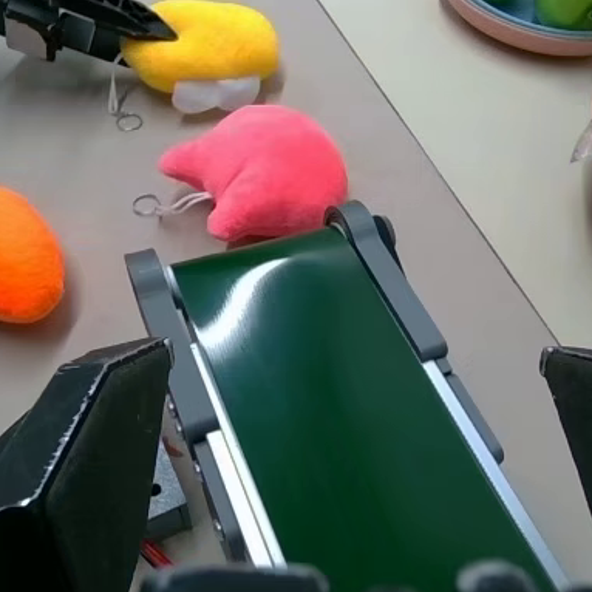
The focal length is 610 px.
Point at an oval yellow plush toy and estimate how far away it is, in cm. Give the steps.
Location: (223, 53)
Endpoints: (122, 55), (277, 55)
Size in the image = 277 - 122 = 155 px
Actual size ≈ 10.2 cm
Distance from the camera = focal length * actual size / size in the image = 610 * 10.2 / 155 = 40.1 cm
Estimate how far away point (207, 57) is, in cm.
39.4
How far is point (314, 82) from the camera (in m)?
0.458
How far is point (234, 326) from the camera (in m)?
0.258
